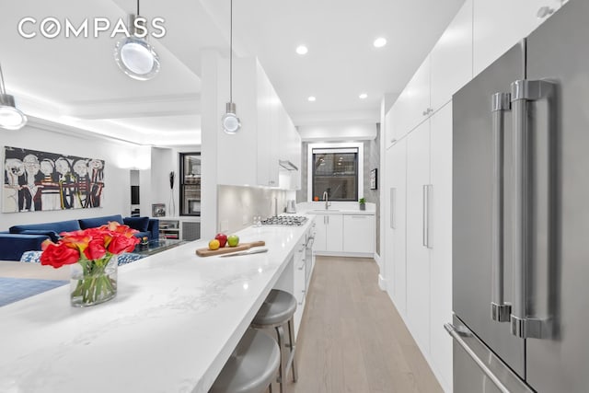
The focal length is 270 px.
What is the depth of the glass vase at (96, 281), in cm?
94.0
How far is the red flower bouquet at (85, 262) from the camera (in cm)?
93.3
